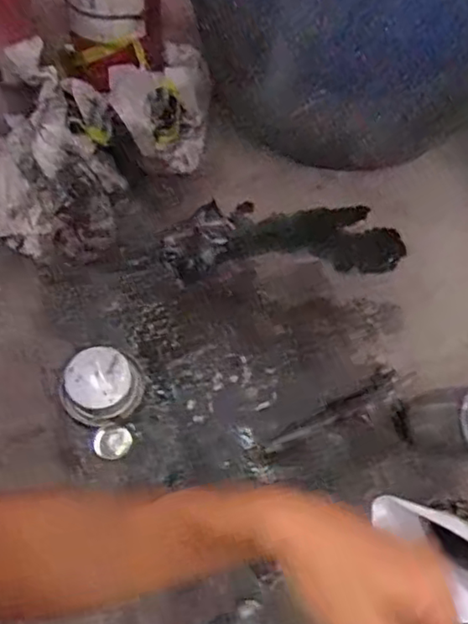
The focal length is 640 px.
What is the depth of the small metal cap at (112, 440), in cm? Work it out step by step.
Edge pixels: (92, 442), (133, 442)
Actual span ≈ 4.7 cm
Span in the image = 133 − 92 = 41 px
Distance = focal length × actual span / span in the image = 640 × 4.7 / 41 = 73.4 cm
